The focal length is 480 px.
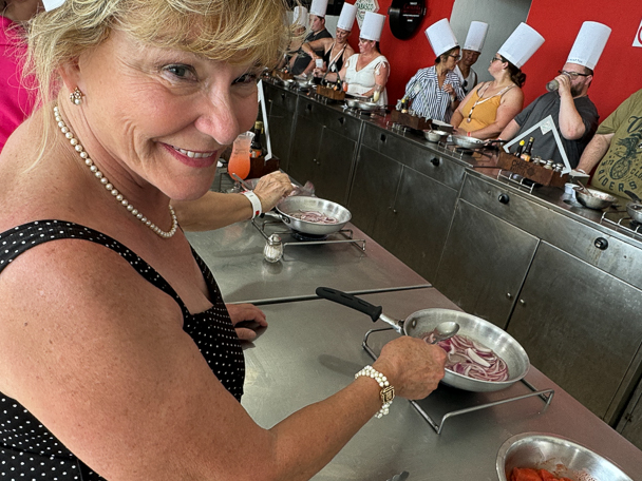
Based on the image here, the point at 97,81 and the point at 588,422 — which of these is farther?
the point at 588,422

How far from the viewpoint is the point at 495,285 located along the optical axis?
111 inches

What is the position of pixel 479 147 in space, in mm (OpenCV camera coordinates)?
(1119, -662, 3448)

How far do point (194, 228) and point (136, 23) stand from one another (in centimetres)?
89

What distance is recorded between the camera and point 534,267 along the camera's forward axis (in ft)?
8.51

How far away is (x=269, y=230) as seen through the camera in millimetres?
1683

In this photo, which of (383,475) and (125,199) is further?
(383,475)

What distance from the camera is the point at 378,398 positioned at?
81 centimetres

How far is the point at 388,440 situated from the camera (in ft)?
3.01

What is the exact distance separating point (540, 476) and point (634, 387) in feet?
5.69

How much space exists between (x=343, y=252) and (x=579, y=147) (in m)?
2.63

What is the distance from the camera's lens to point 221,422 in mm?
546

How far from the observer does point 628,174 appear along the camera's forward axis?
9.65 feet

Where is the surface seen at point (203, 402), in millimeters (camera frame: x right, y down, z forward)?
(-131, 180, 531)

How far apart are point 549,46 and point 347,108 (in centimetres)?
194

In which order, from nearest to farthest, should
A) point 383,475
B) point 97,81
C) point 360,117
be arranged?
point 97,81, point 383,475, point 360,117

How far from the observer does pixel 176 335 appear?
54cm

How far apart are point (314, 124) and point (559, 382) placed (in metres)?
3.07

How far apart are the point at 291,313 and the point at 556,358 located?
1842 millimetres

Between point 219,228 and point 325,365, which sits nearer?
point 325,365

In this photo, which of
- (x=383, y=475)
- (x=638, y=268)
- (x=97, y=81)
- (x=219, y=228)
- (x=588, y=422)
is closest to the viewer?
(x=97, y=81)

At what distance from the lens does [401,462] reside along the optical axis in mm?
875

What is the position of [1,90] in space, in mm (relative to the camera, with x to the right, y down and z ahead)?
(-707, -333, 1036)
